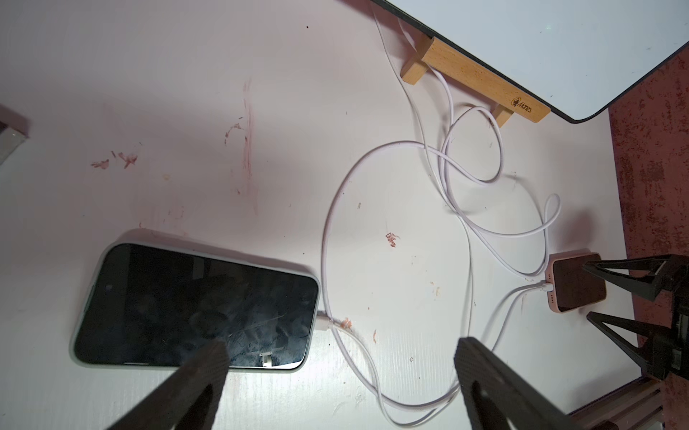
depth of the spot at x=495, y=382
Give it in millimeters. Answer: approx. 72 millimeters
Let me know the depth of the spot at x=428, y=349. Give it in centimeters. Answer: approx. 26 centimeters
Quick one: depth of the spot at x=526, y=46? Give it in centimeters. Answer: approx. 25 centimeters
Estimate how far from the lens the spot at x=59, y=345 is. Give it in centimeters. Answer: approx. 15 centimeters
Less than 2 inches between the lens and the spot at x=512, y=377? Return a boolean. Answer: false
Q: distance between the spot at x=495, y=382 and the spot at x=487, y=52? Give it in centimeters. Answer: approx. 29 centimeters
